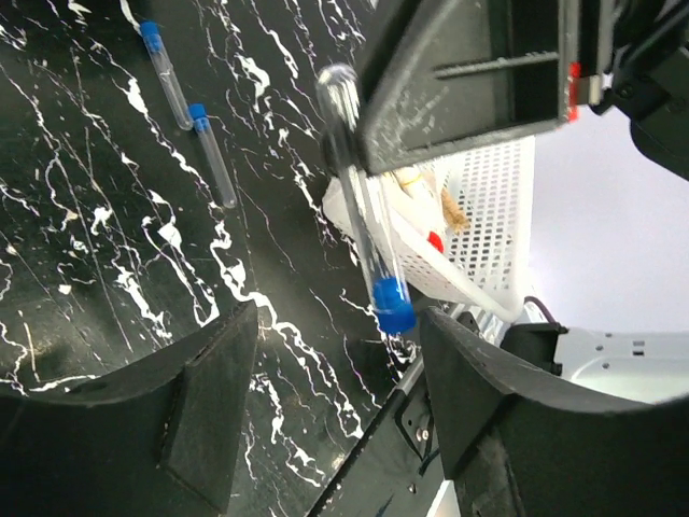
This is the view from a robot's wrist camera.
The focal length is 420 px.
Prompt: Who is nearer to the camera, pixel (549, 327) or pixel (643, 366)?
(1) pixel (643, 366)
(2) pixel (549, 327)
Response: (1)

Prompt: What's the depth to pixel (535, 455)?
(1) 136 mm
(2) 31 mm
(3) 65 mm
Response: (3)

Prompt: Please compare pixel (670, 307) and pixel (305, 391) and say which is nearer to the camera.
(1) pixel (670, 307)
(2) pixel (305, 391)
Response: (2)

Prompt: Find the distance between pixel (297, 335) and the camera.
(1) 81 mm
(2) 827 mm
(3) 381 mm
(4) 175 mm
Response: (3)

Prompt: Is pixel (411, 235) less than 600 mm out from the lens?
(1) Yes
(2) No
Response: (1)

Prompt: If you stretched a string from pixel (297, 335) straight to pixel (643, 366), how long would it be?
(1) 148 mm
(2) 74 mm
(3) 298 mm
(4) 37 mm
Response: (3)

